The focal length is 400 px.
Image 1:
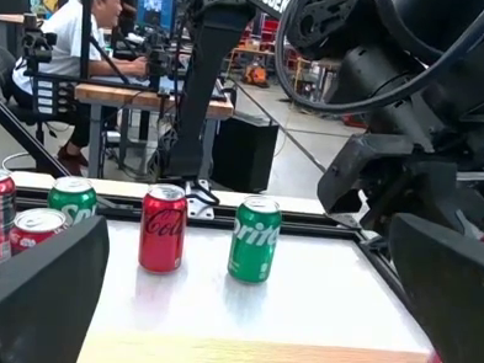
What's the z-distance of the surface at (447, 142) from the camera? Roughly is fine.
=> 10 inches
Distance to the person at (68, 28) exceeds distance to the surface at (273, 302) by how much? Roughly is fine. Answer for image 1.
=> 65 inches
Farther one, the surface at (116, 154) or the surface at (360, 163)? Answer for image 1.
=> the surface at (116, 154)
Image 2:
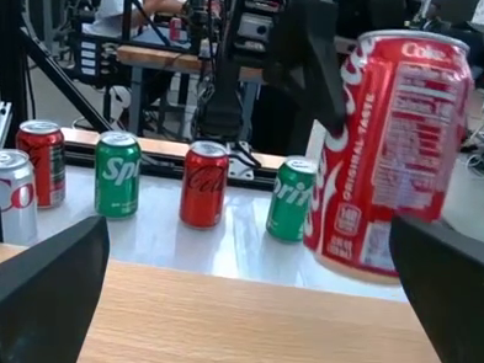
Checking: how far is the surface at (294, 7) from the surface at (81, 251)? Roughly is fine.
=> 8 inches
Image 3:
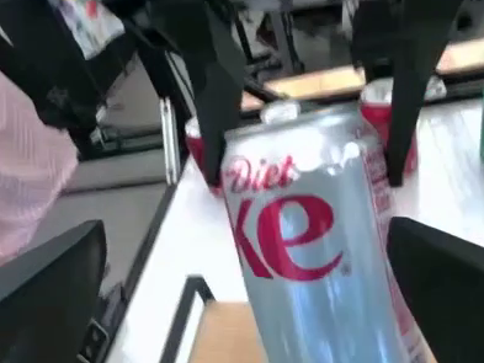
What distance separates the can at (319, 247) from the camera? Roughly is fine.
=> 5 inches
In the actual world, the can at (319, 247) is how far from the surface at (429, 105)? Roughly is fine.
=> 23 inches
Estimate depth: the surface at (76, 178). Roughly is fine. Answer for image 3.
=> 97 inches
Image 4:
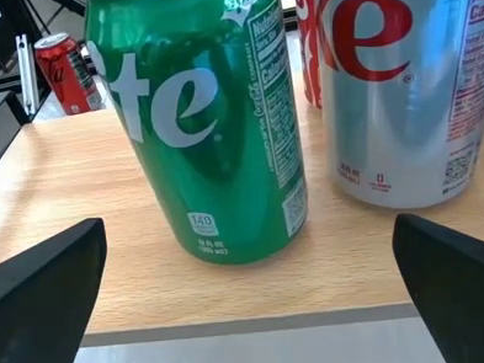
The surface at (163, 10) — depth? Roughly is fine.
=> 4 inches
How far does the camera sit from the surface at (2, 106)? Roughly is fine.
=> 12 inches
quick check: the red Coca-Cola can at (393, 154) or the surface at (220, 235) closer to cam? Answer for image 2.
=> the red Coca-Cola can at (393, 154)
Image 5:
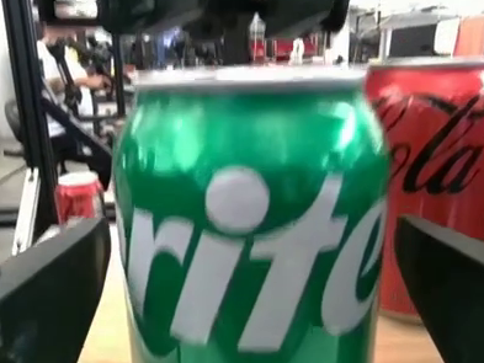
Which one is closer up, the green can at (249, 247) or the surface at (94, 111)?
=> the green can at (249, 247)
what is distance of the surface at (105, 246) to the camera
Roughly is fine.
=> 4 inches
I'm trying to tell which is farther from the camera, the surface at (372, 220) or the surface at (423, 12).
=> the surface at (423, 12)
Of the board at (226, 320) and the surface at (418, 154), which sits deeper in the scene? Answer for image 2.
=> the board at (226, 320)
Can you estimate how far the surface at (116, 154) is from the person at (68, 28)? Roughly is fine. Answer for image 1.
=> 39 inches
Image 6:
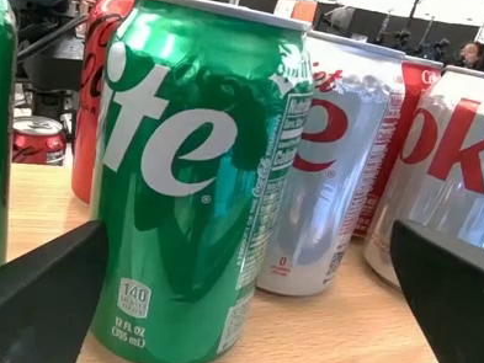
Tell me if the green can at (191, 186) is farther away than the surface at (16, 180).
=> no
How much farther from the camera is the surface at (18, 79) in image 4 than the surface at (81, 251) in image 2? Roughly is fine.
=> 28 inches
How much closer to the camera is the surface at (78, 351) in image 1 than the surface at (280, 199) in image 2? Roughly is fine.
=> 20 inches
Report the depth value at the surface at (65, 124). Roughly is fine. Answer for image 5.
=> 26 inches
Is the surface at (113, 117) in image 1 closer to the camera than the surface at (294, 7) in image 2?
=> no
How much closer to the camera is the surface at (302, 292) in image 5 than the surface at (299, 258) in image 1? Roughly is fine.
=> 25 inches
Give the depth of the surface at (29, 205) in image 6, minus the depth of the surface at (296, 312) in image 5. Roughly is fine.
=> 6 inches
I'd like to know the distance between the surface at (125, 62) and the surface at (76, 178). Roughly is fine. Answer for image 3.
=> 54 inches
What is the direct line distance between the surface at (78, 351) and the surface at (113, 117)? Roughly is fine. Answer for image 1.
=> 94 inches
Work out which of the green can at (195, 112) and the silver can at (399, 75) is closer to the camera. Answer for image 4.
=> the green can
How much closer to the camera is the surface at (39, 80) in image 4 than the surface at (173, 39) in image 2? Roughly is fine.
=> 65 inches
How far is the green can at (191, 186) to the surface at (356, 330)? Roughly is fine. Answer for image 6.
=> 5 inches
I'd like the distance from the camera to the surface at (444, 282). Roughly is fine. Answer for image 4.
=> 4 inches
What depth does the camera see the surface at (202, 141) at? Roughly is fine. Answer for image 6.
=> 4 inches
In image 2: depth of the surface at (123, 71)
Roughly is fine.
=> 90 inches
